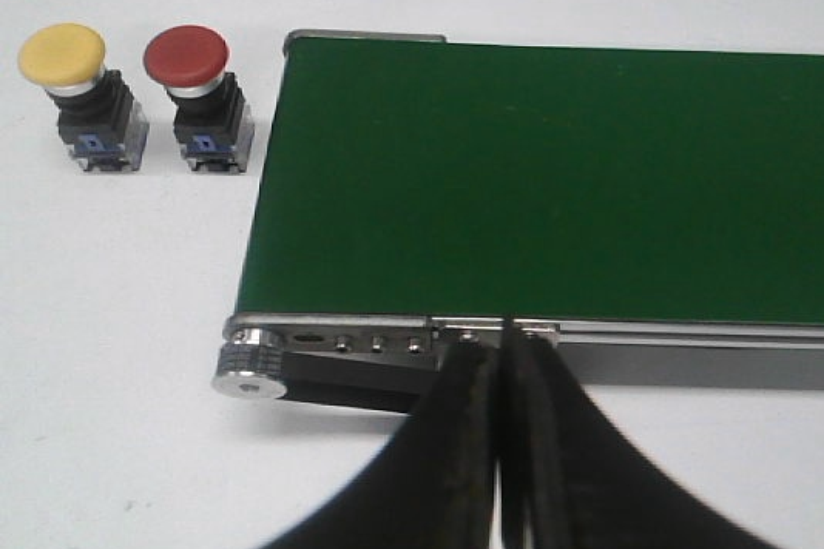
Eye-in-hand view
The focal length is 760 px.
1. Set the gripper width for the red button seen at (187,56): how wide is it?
3.8 cm.
